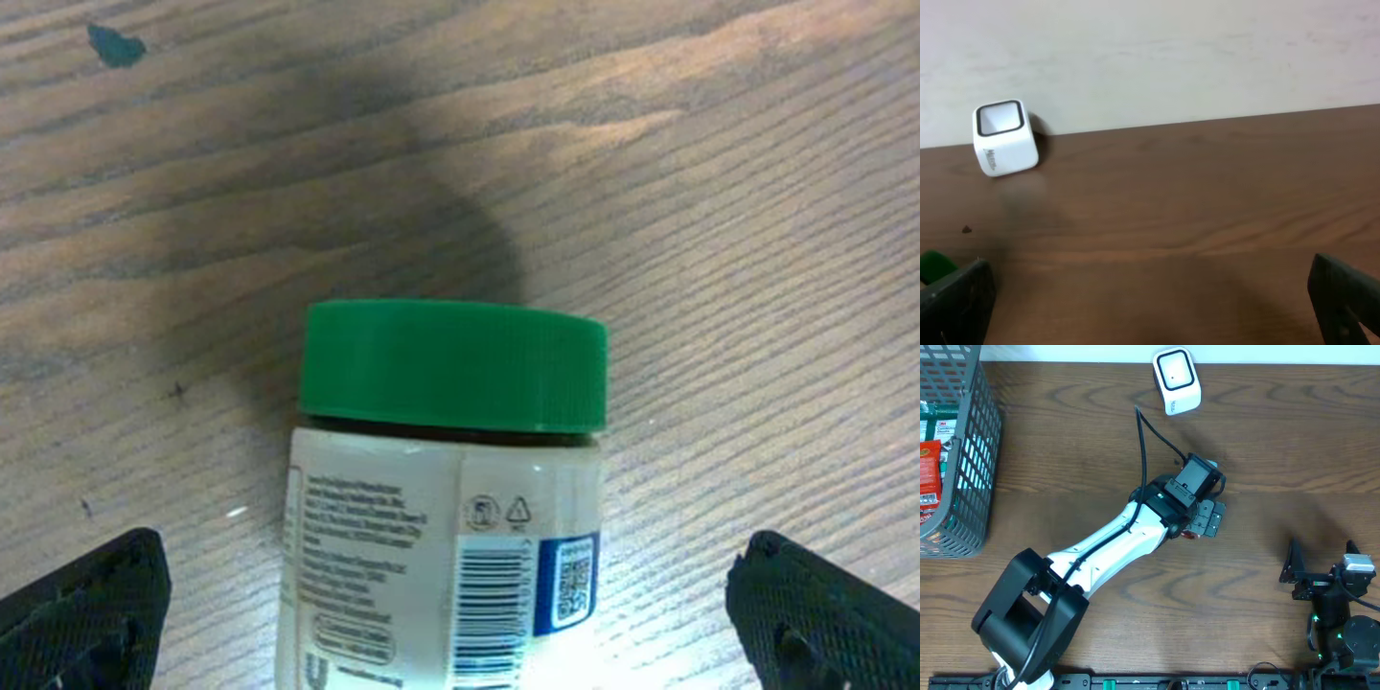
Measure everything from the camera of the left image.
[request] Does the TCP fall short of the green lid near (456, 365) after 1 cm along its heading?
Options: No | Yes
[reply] Yes
